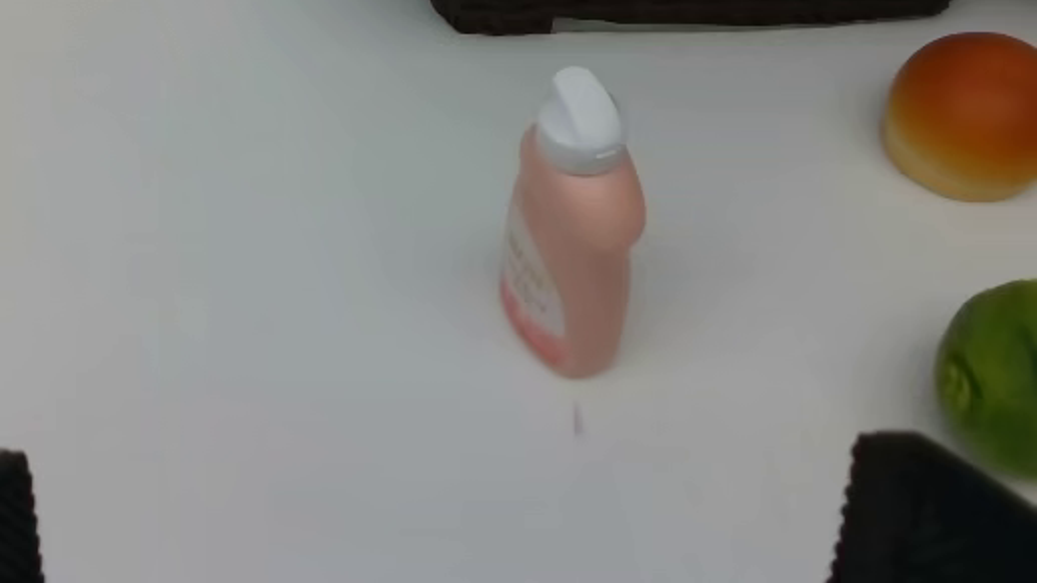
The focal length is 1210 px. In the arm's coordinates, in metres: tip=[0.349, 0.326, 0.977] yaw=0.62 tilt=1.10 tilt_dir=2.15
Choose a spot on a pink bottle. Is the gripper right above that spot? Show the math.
Pink bottle: pixel (573, 237)
Spot straight below the gripper: below the image
Gap right in the image: about 0.062 m
Gap up in the image: about 0.167 m
Image right, in the arm's axes = (cos(yaw), sin(yaw)) = (cos(0.62), sin(0.62)) = (0.814, 0.581)
Image up, in the arm's axes = (-sin(yaw), cos(yaw)) = (-0.581, 0.814)
Move = gap right * image right + gap up * image up = 0.062 * (0.814, 0.581) + 0.167 * (-0.581, 0.814) = (-0.047, 0.172) m
Goal = tip + move = (0.349, 0.326) + (-0.047, 0.172) = (0.302, 0.498) m
Distance to move = sqrt((-0.047)^2 + 0.172^2) = 0.178 m
Lined up (within 0.02 m)? 0.178 >= 0.02, so no
